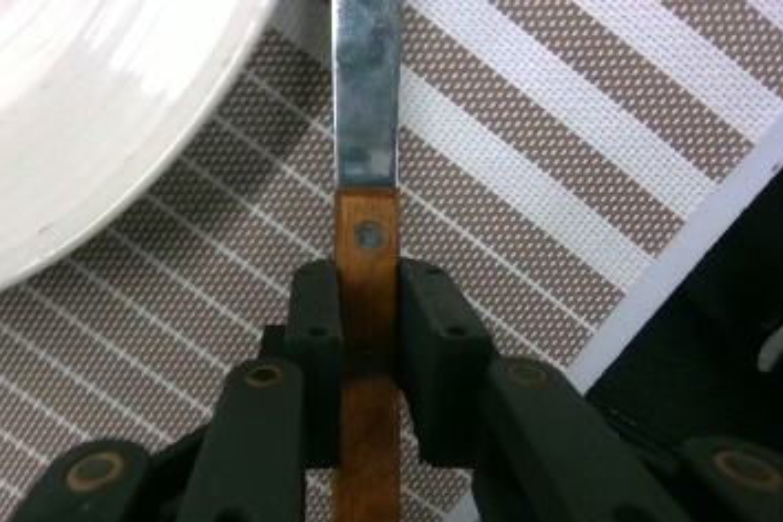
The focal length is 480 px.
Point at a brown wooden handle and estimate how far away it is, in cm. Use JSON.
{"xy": [363, 206], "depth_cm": 8.6}
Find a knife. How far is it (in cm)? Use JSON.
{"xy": [370, 494], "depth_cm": 8.9}
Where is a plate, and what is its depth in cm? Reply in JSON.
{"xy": [36, 100], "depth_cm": 9.7}
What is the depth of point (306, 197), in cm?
12.1
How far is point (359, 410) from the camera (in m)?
0.090
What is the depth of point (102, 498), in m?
0.049
